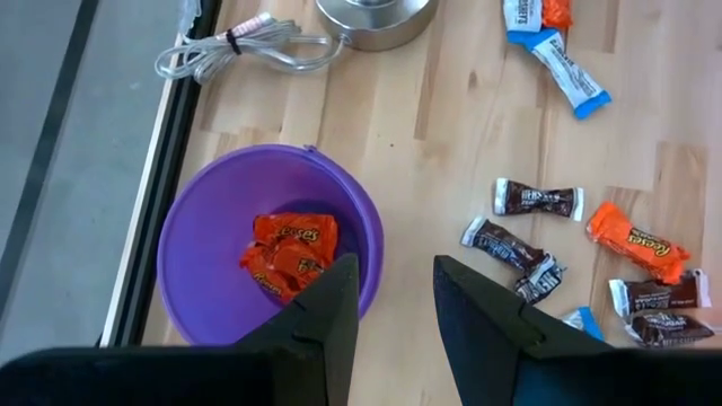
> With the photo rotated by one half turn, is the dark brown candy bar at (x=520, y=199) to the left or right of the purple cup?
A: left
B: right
A
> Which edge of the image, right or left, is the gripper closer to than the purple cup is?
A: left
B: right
B
